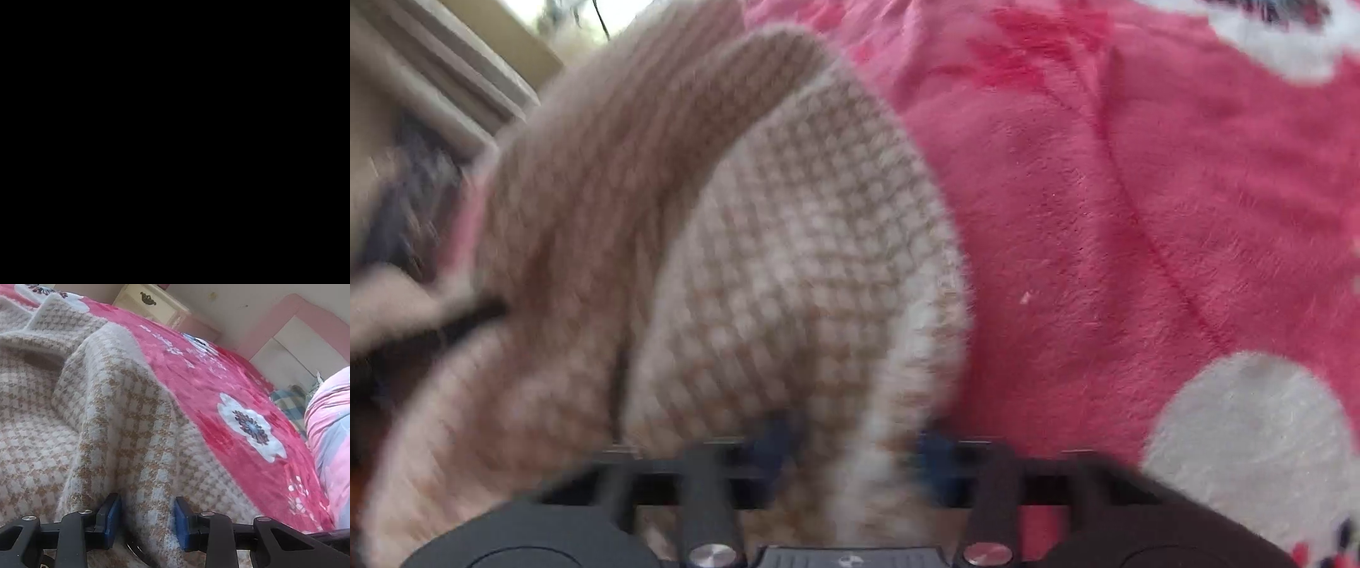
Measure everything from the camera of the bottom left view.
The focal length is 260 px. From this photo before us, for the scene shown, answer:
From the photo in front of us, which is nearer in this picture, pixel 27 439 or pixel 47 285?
pixel 27 439

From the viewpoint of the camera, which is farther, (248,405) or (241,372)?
(241,372)

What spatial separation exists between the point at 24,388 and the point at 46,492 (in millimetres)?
128

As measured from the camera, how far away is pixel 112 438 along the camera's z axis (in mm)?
147

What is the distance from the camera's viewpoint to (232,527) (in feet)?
0.31

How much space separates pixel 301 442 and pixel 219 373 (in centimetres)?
40.1

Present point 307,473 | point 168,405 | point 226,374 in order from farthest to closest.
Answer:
point 226,374, point 307,473, point 168,405

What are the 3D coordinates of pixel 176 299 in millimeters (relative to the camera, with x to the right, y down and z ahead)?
(19, -657, 1239)

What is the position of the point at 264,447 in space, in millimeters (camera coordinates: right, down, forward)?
(216, 49, 597)

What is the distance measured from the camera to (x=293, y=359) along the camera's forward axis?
120.1 cm

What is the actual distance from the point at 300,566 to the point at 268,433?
67.5cm

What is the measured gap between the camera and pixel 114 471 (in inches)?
5.73

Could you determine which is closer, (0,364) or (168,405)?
(168,405)

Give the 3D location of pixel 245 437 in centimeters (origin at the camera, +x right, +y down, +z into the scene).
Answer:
(15.8, 2.4, 56.7)

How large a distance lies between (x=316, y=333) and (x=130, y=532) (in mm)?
1383

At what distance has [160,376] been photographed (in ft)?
1.68

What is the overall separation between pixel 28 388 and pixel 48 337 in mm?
59

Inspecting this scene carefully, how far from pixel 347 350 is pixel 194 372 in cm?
94.6

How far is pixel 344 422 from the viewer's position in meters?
0.67

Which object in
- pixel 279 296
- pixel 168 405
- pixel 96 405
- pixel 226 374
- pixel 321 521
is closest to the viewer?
pixel 96 405

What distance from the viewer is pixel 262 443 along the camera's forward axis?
61.1cm

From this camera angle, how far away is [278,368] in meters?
1.24

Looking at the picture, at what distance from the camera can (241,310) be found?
4.767 ft
